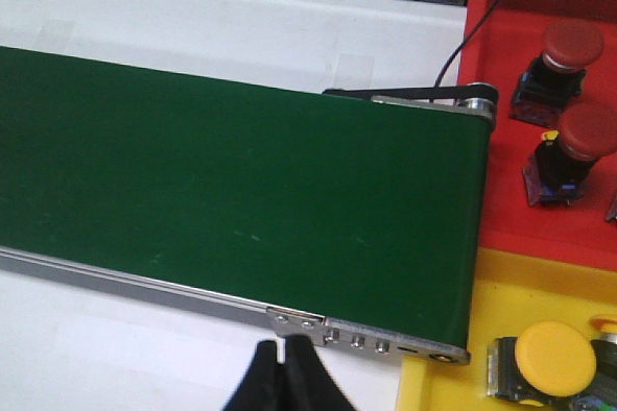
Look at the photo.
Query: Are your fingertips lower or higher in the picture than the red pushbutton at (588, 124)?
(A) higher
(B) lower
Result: B
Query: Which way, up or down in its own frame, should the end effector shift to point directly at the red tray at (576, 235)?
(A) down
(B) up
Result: A
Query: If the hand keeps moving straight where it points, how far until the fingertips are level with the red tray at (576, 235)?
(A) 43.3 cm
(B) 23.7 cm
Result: B
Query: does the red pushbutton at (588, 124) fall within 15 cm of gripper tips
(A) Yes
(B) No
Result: B
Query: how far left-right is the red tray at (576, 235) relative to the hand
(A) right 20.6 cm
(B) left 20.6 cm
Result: A
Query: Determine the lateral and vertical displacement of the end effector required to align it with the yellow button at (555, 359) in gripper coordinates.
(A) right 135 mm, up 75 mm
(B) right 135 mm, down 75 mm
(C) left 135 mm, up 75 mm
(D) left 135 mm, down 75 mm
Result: B
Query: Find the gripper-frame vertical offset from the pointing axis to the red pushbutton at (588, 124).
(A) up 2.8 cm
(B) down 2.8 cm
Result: A
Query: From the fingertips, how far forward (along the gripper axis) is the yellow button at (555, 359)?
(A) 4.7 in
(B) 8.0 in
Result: A
